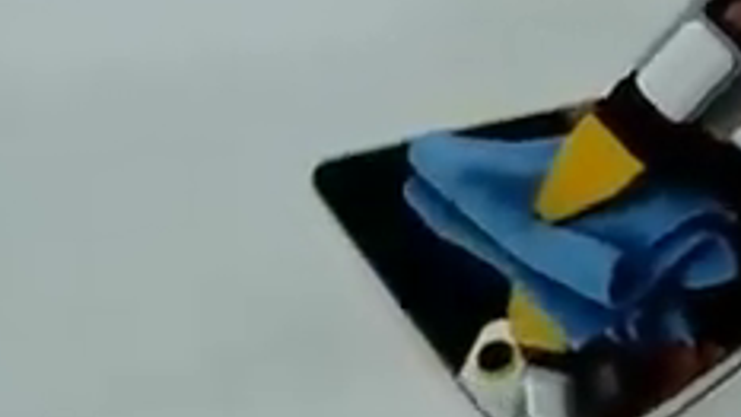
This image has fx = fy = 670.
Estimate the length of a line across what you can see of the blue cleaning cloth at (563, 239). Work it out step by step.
Actual size ~ 12.6 cm
Edge pixels: (410, 182), (693, 289)
Size in the image = sqrt((693 - 410)**2 + (289 - 182)**2) = 303 px
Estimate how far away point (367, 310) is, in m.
0.24
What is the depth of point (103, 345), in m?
0.21
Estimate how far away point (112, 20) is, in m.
0.42
